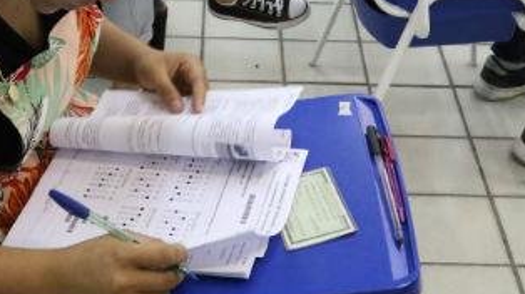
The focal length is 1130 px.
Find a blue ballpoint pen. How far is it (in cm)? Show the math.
Location: (99, 221)
Edges: (49, 191), (194, 278)
Apparent size = sqrt((194 - 49)**2 + (278 - 191)**2) = 169 px
Real size ~ 14.4 cm
Distance from the camera = focal length * real size / apparent size = 1130 * 14.4 / 169 = 96.3 cm
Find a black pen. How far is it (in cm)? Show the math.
Location: (383, 181)
Edges: (368, 126), (400, 244)
Apparent size = sqrt((400 - 368)**2 + (244 - 126)**2) = 122 px
Real size ~ 11.2 cm
Distance from the camera = focal length * real size / apparent size = 1130 * 11.2 / 122 = 103.7 cm
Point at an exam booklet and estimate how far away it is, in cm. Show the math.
Location: (174, 177)
Edges: (37, 187), (301, 167)
Apparent size = sqrt((301 - 37)**2 + (187 - 167)**2) = 265 px
Real size ~ 23.4 cm
Distance from the camera = focal length * real size / apparent size = 1130 * 23.4 / 265 = 99.8 cm
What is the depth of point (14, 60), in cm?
96.6
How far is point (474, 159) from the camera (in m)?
1.80
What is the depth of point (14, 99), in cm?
96.3
